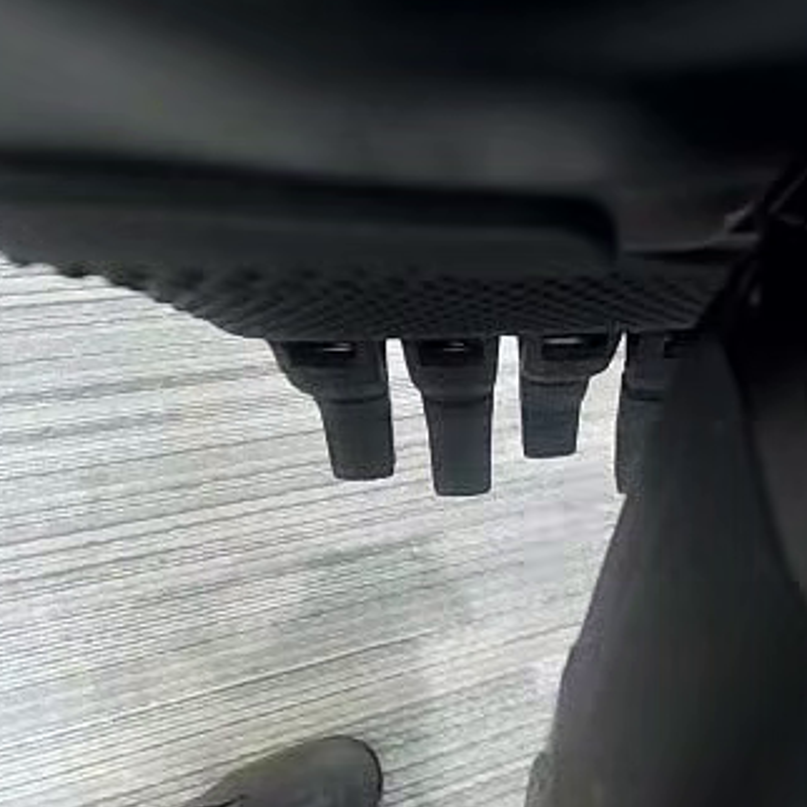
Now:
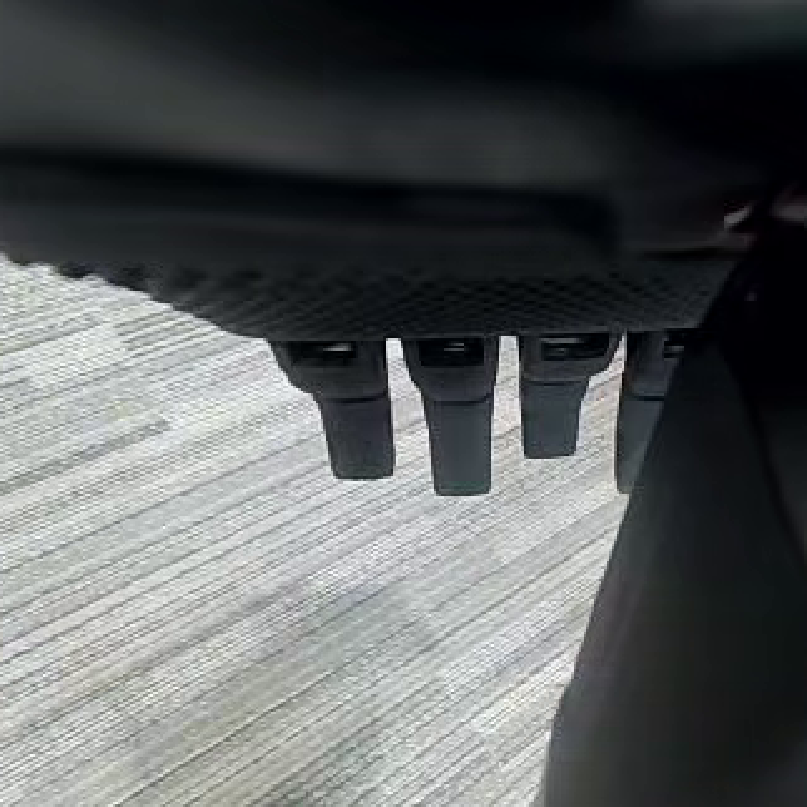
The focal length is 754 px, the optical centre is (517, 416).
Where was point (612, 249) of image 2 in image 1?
on the gripper
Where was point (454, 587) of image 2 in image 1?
[572, 582]
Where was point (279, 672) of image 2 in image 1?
[389, 612]
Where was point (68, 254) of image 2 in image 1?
on the gripper
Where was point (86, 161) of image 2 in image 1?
on the gripper
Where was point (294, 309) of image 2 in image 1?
on the gripper
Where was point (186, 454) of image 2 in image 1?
hidden
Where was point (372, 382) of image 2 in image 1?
on the gripper
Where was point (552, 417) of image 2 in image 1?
on the gripper
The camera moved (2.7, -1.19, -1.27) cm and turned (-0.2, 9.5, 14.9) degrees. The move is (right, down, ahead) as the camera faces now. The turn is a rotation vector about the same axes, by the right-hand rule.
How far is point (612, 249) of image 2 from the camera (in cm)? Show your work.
In image 1: it moves with the camera, so can't triangulate
Estimated depth ~ 6.8 cm
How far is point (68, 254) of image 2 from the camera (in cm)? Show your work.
In image 1: it moves with the camera, so can't triangulate
Estimated depth ~ 6.8 cm
